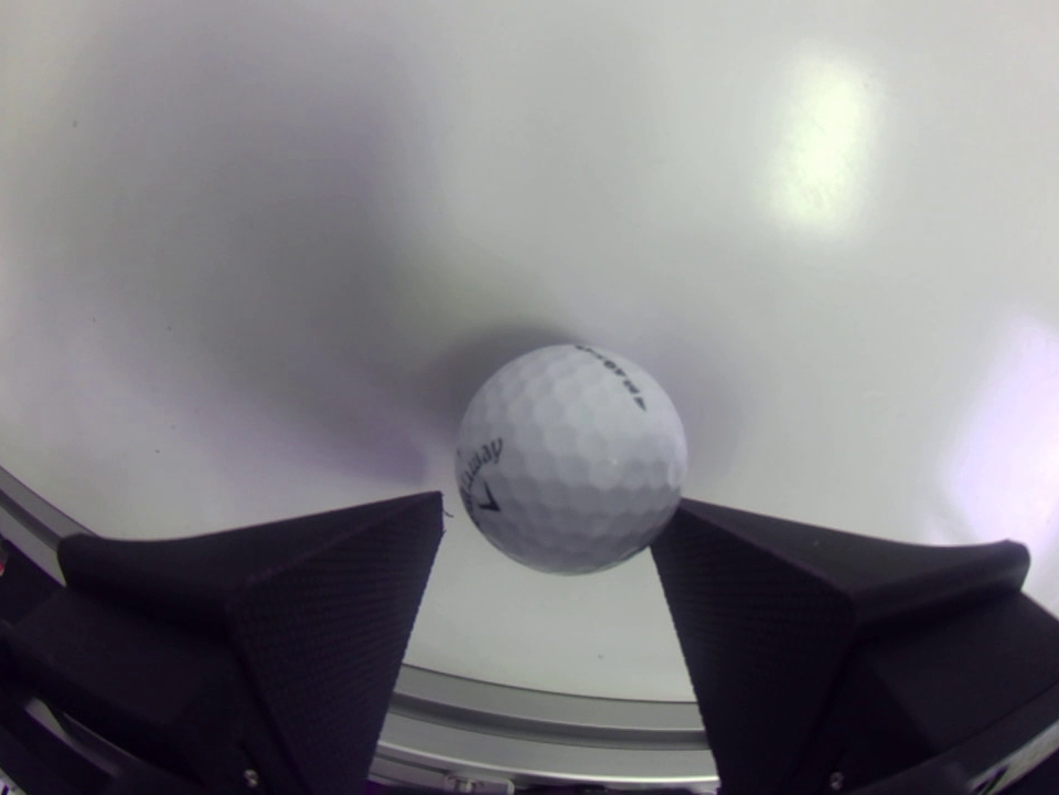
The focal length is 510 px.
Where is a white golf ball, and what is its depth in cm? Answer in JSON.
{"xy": [570, 458], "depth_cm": 9.5}
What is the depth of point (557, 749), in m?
0.15
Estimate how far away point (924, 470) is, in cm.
11.7
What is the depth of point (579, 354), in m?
0.10
